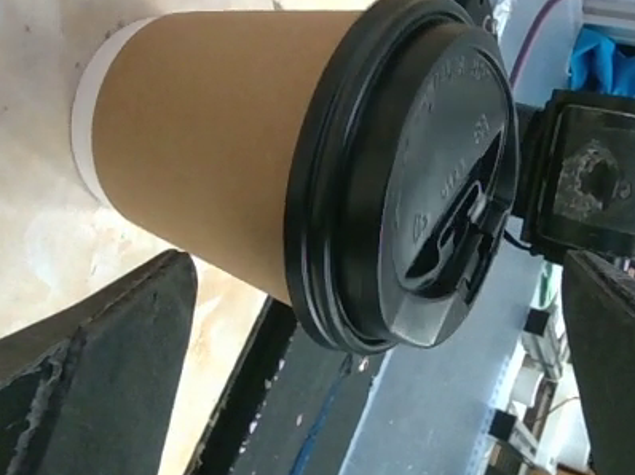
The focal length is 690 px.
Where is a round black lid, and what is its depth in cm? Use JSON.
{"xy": [404, 172], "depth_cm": 14.3}
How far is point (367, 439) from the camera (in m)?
0.433
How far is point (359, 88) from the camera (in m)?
0.140
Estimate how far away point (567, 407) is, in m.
0.981
